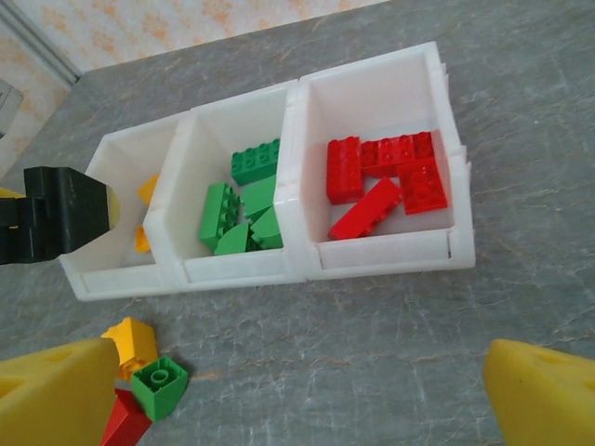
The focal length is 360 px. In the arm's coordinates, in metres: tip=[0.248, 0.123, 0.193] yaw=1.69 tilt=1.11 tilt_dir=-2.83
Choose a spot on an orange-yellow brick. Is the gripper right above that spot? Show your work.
Orange-yellow brick: pixel (133, 336)
Where the gripper would land: (408, 428)
Gap right in the picture ≈ -0.212 m
Gap up in the picture ≈ 0.074 m
Picture right, in the arm's axes = (cos(yaw), sin(yaw)) = (cos(1.69), sin(1.69)) = (-0.119, 0.993)
Picture up, in the arm's axes = (-sin(yaw), cos(yaw)) = (-0.993, -0.119)
Move = gap right * picture right + gap up * picture up = -0.212 * (-0.119, 0.993) + 0.074 * (-0.993, -0.119) = (-0.048, -0.219) m
Goal = tip + move = (0.248, 0.123) + (-0.048, -0.219) = (0.200, -0.096) m
Distance to move = sqrt((-0.048)^2 + (-0.219)^2) = 0.224 m
Lined up (within 0.02 m)? 0.224 >= 0.02, so no
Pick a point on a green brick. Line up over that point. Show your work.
Green brick: pixel (221, 203)
Where the gripper would land: (408, 428)
Gap right in the picture ≈ -0.135 m
Gap up in the picture ≈ 0.189 m
Picture right, in the arm's axes = (cos(yaw), sin(yaw)) = (cos(1.69), sin(1.69)) = (-0.119, 0.993)
Picture up, in the arm's axes = (-sin(yaw), cos(yaw)) = (-0.993, -0.119)
Move = gap right * picture right + gap up * picture up = -0.135 * (-0.119, 0.993) + 0.189 * (-0.993, -0.119) = (-0.172, -0.157) m
Goal = tip + move = (0.248, 0.123) + (-0.172, -0.157) = (0.076, -0.034) m
Distance to move = sqrt((-0.172)^2 + (-0.157)^2) = 0.233 m
Lined up before moving (within 0.02 m)? 0.233 >= 0.02, so no
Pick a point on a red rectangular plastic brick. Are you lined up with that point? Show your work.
Red rectangular plastic brick: pixel (360, 220)
Where the gripper would land: (408, 428)
Gap right in the picture ≈ -0.007 m
Gap up in the picture ≈ 0.138 m
Picture right, in the arm's axes = (cos(yaw), sin(yaw)) = (cos(1.69), sin(1.69)) = (-0.119, 0.993)
Picture up, in the arm's axes = (-sin(yaw), cos(yaw)) = (-0.993, -0.119)
Move = gap right * picture right + gap up * picture up = -0.007 * (-0.119, 0.993) + 0.138 * (-0.993, -0.119) = (-0.136, -0.023) m
Goal = tip + move = (0.248, 0.123) + (-0.136, -0.023) = (0.112, 0.100) m
Distance to move = sqrt((-0.136)^2 + (-0.023)^2) = 0.138 m
Lined up (within 0.02 m)? 0.138 >= 0.02, so no
